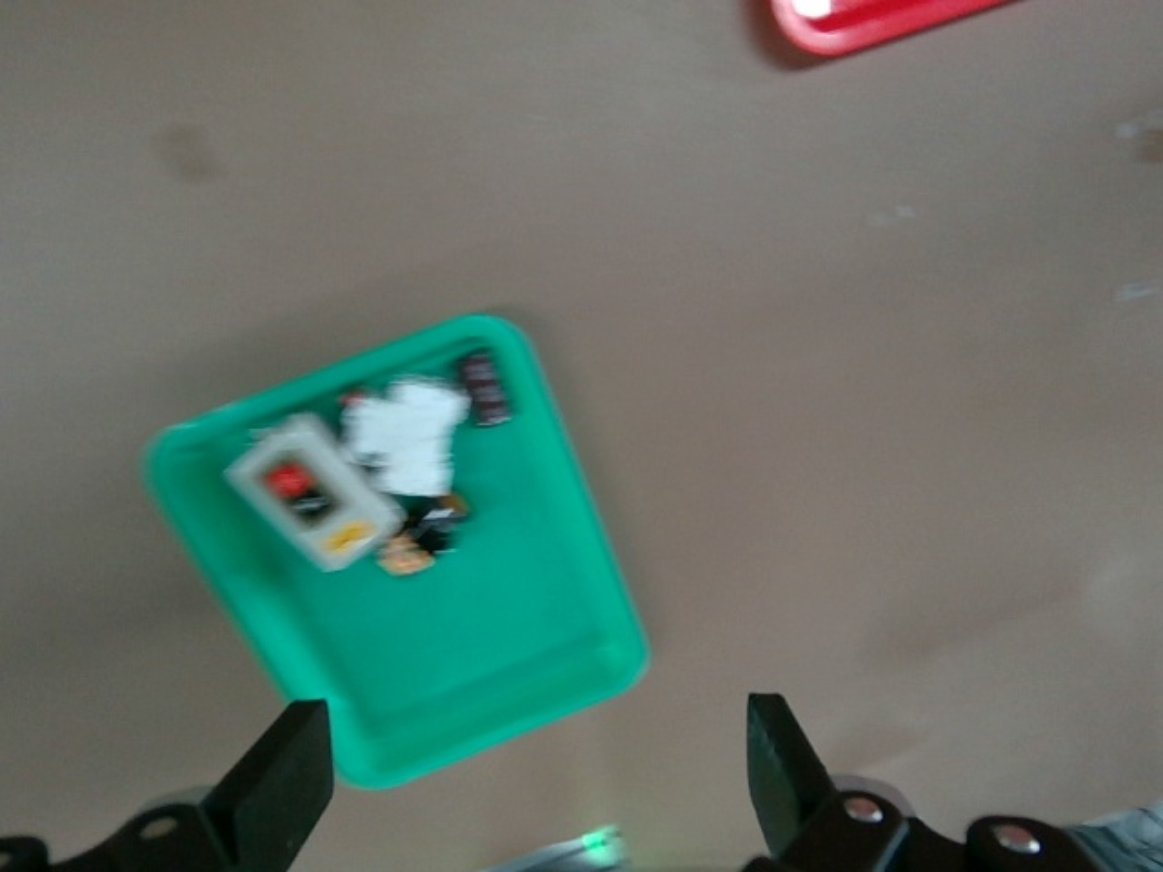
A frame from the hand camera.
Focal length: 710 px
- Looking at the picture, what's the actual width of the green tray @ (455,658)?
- I'd estimate 26.6 cm.
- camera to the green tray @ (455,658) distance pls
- It's roughly 57.2 cm from the lens.
